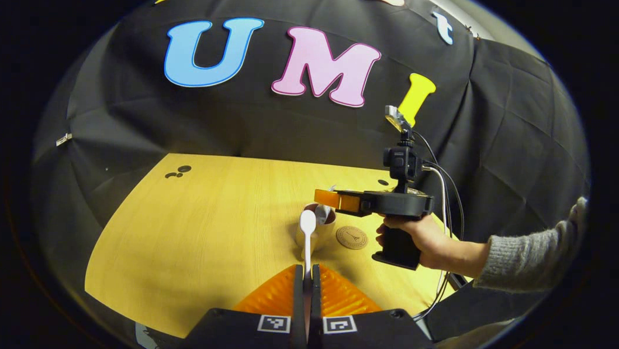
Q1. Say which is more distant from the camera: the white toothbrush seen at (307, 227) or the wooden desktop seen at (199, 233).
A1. The wooden desktop.

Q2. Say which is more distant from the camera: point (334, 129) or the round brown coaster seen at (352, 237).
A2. Point (334, 129).

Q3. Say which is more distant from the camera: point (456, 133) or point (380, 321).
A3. Point (456, 133).

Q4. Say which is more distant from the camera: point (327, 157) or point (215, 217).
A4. Point (327, 157).

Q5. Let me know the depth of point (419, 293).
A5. 31 centimetres.

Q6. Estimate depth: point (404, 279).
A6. 35 centimetres.

